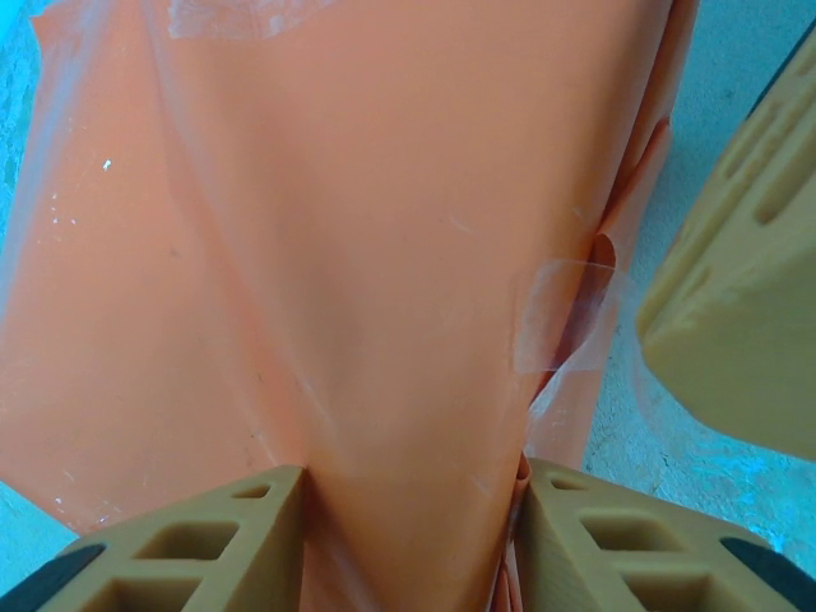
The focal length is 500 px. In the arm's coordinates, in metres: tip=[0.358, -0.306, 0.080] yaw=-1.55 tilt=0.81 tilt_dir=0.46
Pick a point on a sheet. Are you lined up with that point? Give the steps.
Sheet: at (358, 230)
Where the gripper would land if lowered straight down: (407, 484)
Gap right in the picture ≈ -0.001 m
Gap up in the picture ≈ 0.044 m
Picture right, in the arm's axes = (cos(yaw), sin(yaw)) = (cos(-1.55), sin(-1.55)) = (0.021, -1.000)
Picture up, in the arm's axes = (-sin(yaw), cos(yaw)) = (1.000, 0.021)
Move = gap right × picture right + gap up × picture up = -0.001 × (0.021, -1.000) + 0.044 × (1.000, 0.021) = (0.044, 0.002) m
Target = tip + move = (0.358, -0.306) + (0.044, 0.002) = (0.402, -0.304) m
Length of the move = √(0.044² + 0.002²) = 0.044 m
Lined up (within 0.02 m)? 0.044 ≥ 0.02, so no
